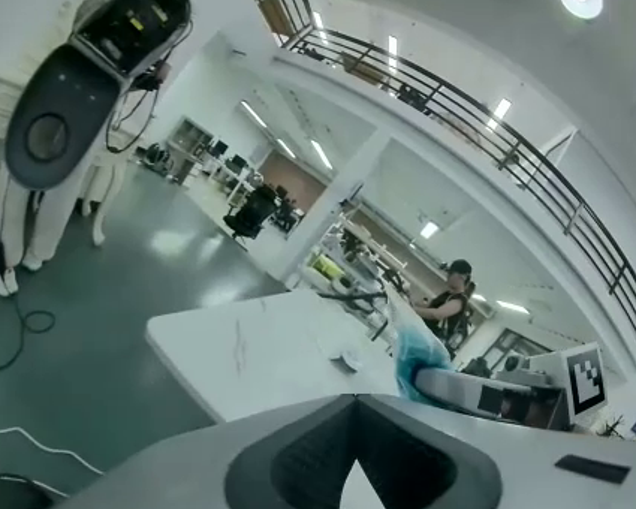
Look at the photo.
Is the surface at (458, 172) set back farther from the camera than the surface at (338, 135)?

No

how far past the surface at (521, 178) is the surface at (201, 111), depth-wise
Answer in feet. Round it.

6 feet

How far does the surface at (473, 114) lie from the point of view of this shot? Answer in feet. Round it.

8 feet

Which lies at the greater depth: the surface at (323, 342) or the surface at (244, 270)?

The surface at (244, 270)

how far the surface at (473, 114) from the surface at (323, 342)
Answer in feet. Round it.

12 feet

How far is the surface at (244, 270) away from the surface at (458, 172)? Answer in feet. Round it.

9 feet

